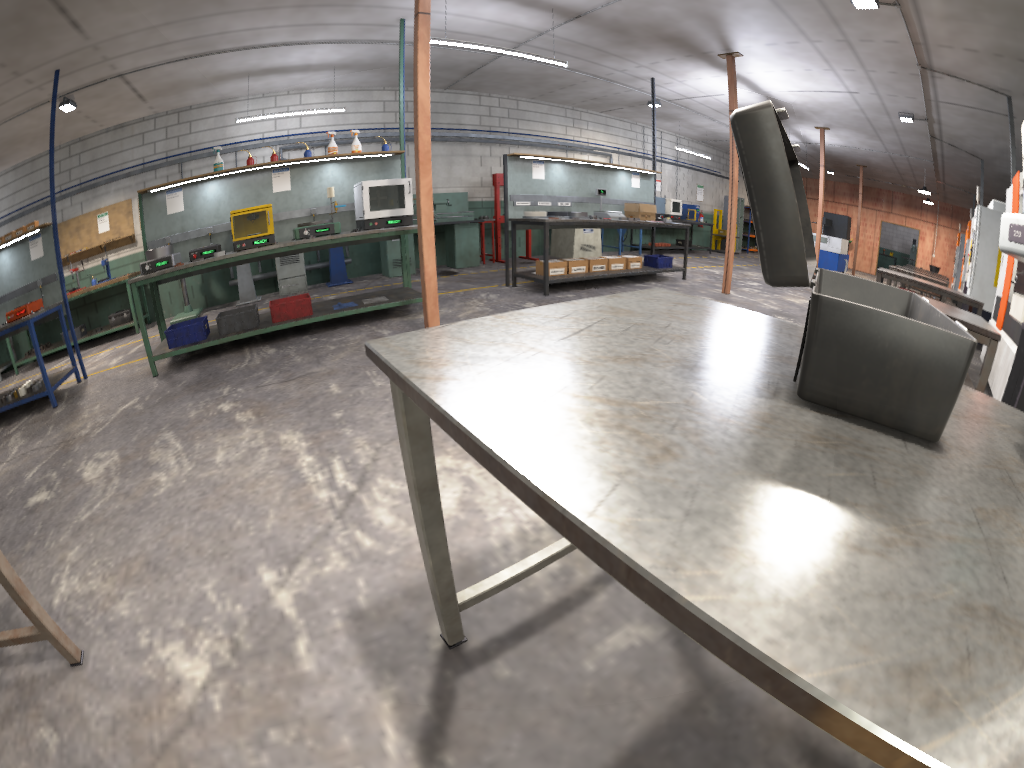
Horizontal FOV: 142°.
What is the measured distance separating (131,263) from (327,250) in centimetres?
334.2

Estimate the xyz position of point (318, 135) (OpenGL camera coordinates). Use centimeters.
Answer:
(-303.5, 389.8, -519.5)

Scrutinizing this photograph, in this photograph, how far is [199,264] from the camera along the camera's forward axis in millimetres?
2532

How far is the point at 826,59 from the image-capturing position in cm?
279.5

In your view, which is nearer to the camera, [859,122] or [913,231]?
[859,122]

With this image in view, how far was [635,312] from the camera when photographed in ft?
2.40

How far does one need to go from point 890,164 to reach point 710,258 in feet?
19.34

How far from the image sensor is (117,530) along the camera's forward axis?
106.3cm

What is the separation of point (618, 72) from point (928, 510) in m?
6.95

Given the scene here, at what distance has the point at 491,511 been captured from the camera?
1.36 m

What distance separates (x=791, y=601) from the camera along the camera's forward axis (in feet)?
0.56

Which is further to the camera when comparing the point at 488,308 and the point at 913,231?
the point at 913,231

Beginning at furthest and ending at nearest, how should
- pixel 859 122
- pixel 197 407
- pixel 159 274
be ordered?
pixel 859 122 > pixel 159 274 > pixel 197 407

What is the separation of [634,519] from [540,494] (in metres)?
0.07

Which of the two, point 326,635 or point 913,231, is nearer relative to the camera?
point 326,635

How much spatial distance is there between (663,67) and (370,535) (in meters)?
6.59

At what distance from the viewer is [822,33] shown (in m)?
2.27

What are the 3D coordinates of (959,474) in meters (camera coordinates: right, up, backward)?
(0.441, -0.089, -0.228)

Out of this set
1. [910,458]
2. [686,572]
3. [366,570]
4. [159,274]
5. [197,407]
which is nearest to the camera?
[686,572]

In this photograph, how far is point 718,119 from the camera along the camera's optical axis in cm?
686.9

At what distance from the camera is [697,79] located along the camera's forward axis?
15.550 feet

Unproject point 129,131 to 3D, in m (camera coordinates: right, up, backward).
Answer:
(-5.715, 3.772, -3.430)

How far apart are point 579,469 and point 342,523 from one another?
1.24 meters
